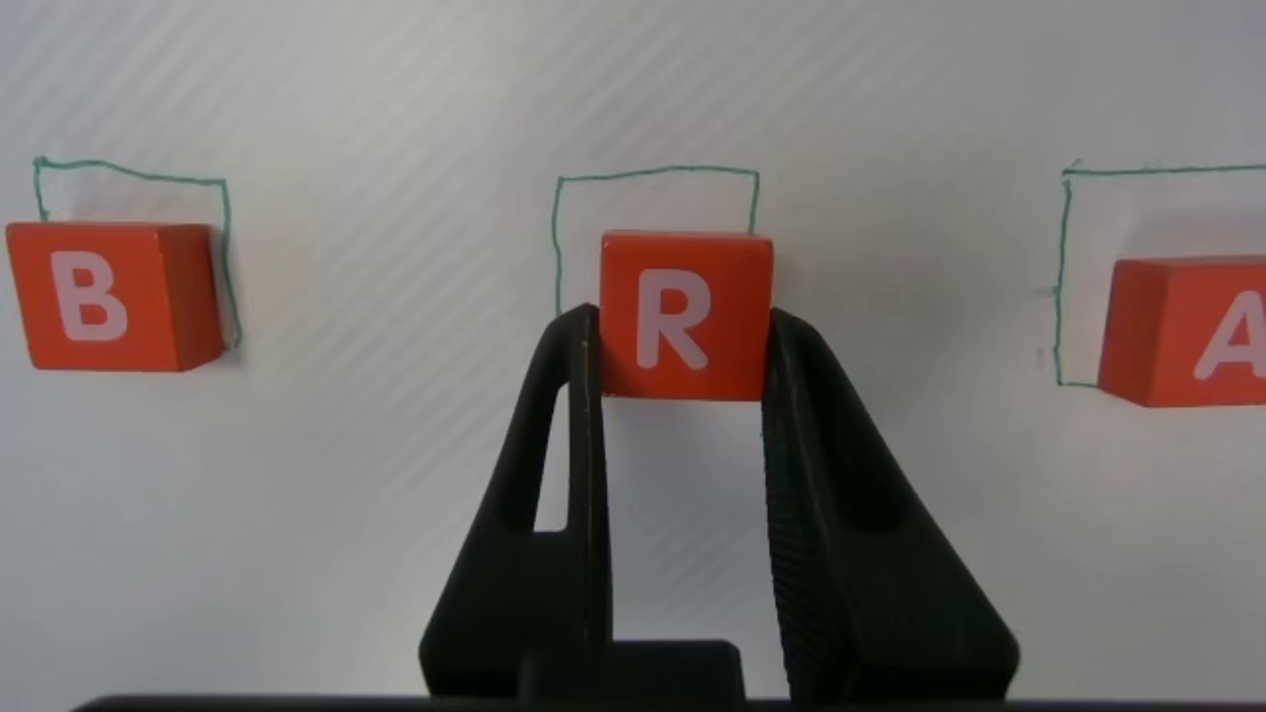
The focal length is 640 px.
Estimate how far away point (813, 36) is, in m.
0.126
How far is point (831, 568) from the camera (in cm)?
7.3
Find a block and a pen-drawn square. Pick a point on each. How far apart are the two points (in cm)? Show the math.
Block: at (1195, 331), depth ≈ 12.5 cm
Pen-drawn square: at (657, 208), depth ≈ 13.3 cm
Difference in the image plane ≈ 10.9 cm
Depth difference = 13.3 - 12.5 = 0.8 cm
Total distance = sqrt(difference in the image plane^2 + depth difference^2) = sqrt(10.9^2 + 0.8^2) = 10.9 cm
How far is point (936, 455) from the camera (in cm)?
14.6
